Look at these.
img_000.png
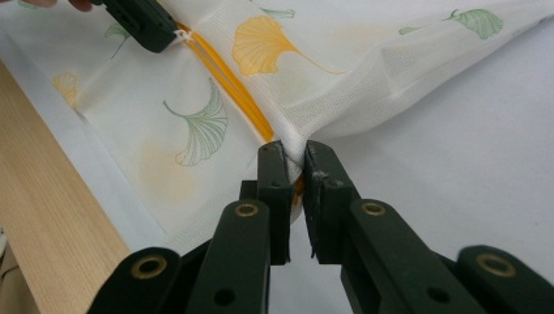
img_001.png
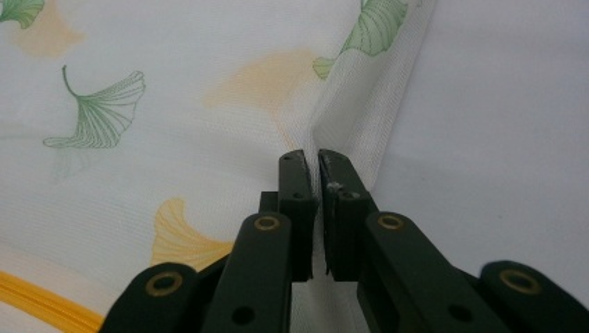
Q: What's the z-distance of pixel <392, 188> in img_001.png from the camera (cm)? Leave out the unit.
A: 11.3
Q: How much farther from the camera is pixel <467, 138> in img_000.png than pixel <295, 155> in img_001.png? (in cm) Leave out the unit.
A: 5.6
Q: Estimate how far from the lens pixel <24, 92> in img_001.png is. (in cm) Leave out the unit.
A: 18.5
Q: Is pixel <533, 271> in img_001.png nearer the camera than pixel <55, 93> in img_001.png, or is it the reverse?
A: pixel <533, 271> in img_001.png
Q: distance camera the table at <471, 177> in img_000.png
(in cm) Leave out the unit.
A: 14.9
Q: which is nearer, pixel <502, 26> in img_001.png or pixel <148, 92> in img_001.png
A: pixel <502, 26> in img_001.png
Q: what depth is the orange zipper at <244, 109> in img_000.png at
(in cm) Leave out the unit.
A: 16.1
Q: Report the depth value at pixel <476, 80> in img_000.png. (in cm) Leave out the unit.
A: 17.0
